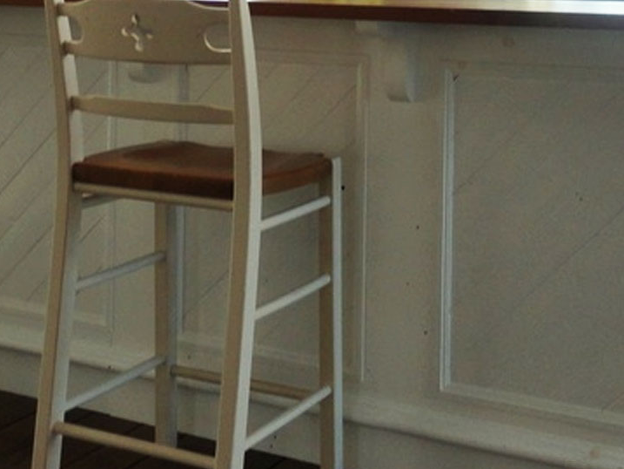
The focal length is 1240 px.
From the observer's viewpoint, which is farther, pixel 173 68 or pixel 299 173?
pixel 173 68

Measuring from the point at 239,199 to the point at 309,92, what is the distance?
0.55m

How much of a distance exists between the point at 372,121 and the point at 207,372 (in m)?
0.61

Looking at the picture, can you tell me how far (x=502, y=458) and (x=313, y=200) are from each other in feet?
1.99

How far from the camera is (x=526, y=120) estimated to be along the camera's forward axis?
2274mm

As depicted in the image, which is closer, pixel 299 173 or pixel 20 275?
pixel 299 173

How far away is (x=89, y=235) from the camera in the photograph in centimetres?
283

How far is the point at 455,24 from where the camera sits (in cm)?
226

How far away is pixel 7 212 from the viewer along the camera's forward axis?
2949mm

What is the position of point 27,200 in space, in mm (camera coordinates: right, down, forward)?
(-662, -80, 2915)

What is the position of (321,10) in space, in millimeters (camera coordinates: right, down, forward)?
(18, -406, 2266)

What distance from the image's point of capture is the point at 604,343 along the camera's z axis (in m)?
2.24

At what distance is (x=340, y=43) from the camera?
2442 mm

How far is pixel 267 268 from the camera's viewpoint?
2.58 meters

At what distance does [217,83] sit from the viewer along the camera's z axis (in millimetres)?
2618

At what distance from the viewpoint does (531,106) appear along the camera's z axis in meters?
2.27

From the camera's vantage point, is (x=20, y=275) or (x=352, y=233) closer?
(x=352, y=233)

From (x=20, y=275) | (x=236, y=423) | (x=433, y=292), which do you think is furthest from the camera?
(x=20, y=275)

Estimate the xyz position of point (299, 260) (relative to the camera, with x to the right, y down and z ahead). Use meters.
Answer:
(-0.02, 0.05, 2.53)

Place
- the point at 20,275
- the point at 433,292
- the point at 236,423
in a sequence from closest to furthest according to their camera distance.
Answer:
the point at 236,423, the point at 433,292, the point at 20,275

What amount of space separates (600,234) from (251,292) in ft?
2.16

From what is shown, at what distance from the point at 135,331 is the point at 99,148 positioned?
16.4 inches

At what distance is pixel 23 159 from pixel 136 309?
0.46 m
